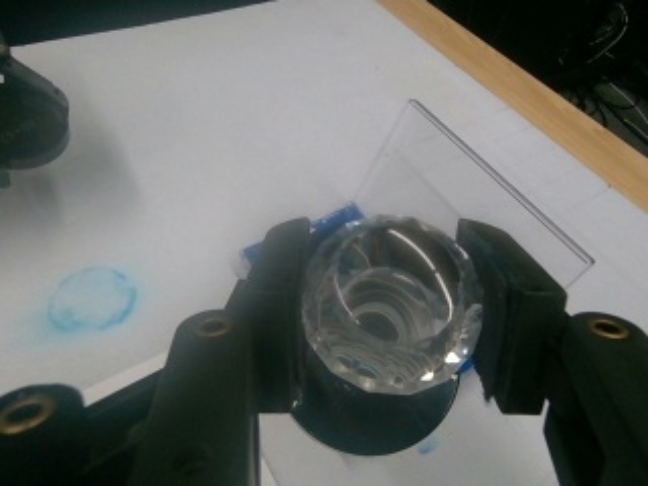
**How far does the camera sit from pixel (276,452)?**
approx. 8.8in

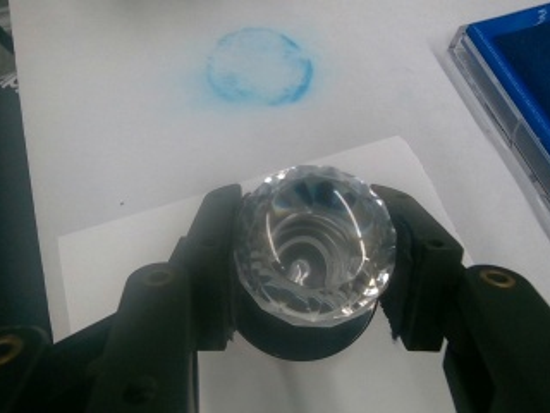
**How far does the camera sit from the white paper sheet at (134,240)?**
approx. 5.6in

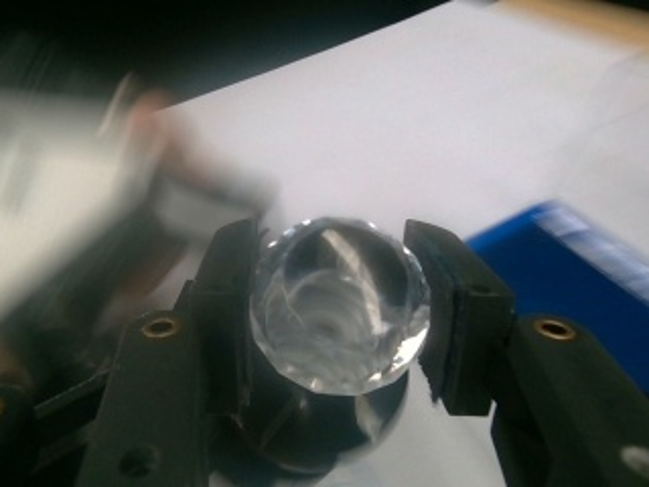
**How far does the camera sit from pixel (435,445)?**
approx. 8.0in

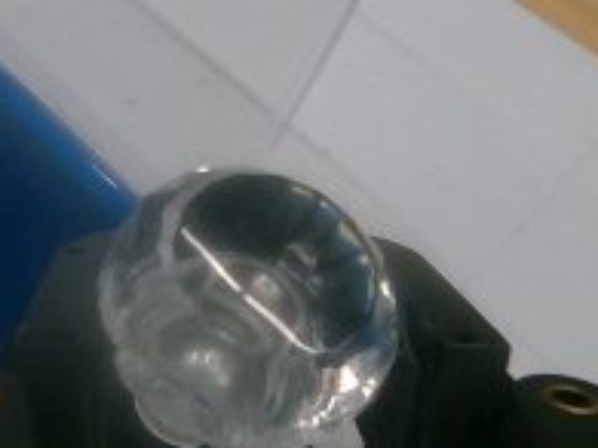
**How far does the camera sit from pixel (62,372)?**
approx. 2.7in

